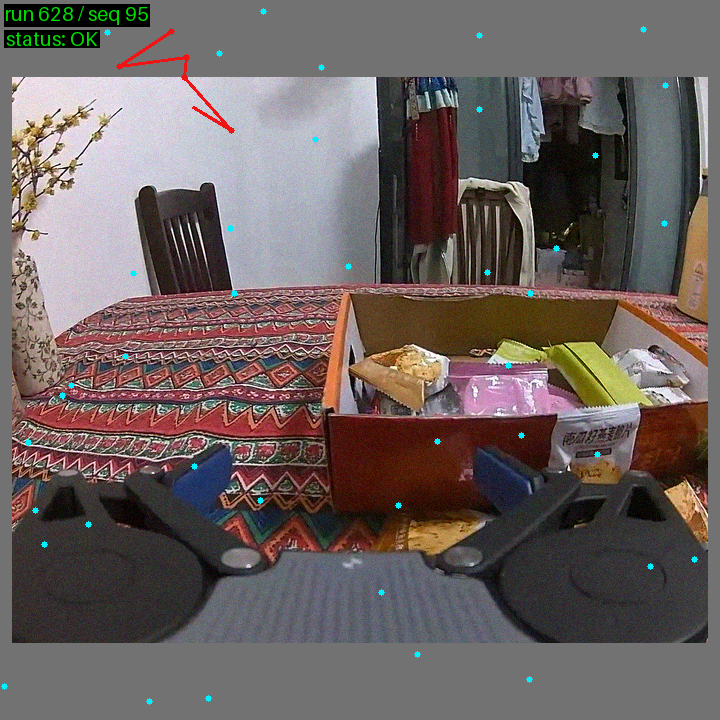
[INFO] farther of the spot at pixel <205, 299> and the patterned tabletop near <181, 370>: The spot at pixel <205, 299>.
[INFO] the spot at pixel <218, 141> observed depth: 1.104 metres.
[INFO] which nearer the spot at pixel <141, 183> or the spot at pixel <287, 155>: The spot at pixel <141, 183>.
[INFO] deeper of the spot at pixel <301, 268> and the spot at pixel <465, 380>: The spot at pixel <301, 268>.
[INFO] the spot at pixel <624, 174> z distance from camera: 2.577 metres.
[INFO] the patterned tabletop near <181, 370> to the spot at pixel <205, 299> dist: 0.285 metres.
